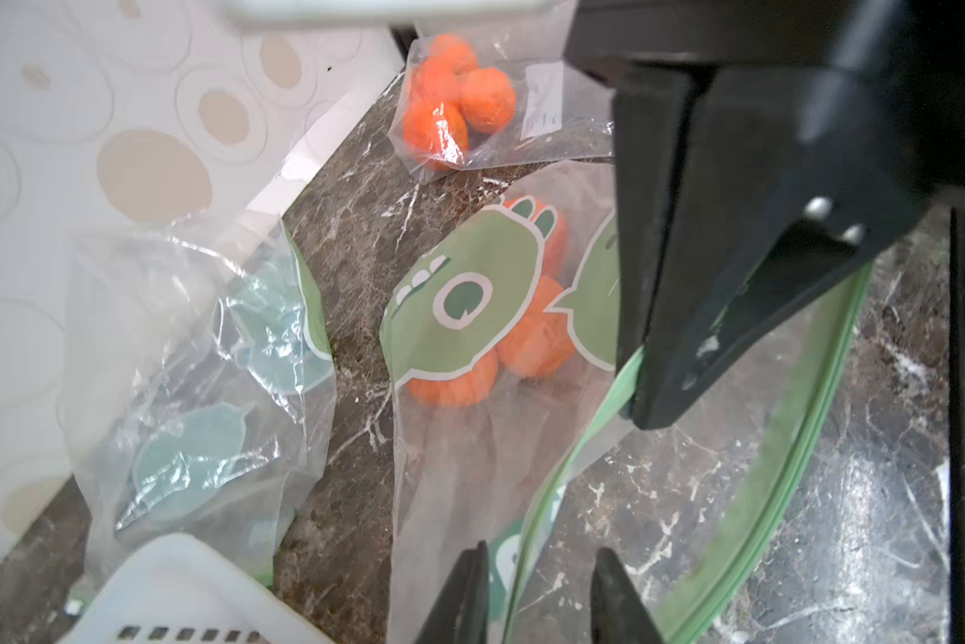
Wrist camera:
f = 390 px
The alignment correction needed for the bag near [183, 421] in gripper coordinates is 10.8 inches left and 3.9 inches down.
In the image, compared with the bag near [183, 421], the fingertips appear lower.
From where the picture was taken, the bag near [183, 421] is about 11.9 inches away.
